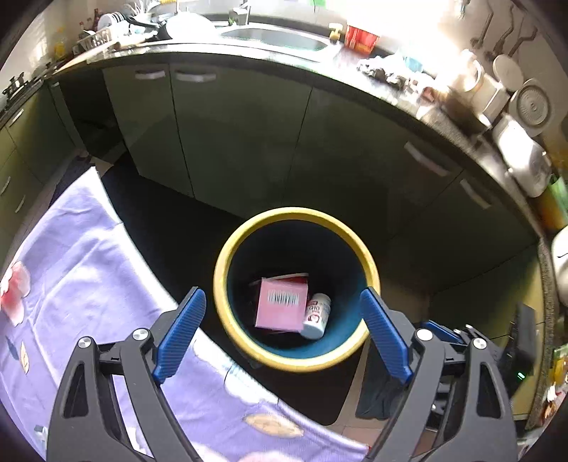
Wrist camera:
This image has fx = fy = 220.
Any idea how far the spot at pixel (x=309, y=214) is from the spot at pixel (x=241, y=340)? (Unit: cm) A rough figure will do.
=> The distance is about 20 cm.
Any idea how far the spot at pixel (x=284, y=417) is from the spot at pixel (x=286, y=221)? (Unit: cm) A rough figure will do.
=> The distance is about 27 cm.
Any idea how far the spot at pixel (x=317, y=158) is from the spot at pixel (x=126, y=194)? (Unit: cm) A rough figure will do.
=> The distance is about 106 cm.
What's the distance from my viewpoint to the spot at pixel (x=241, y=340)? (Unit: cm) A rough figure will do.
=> Around 23 cm.
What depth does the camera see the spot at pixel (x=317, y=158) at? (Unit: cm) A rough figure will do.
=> Its depth is about 55 cm.
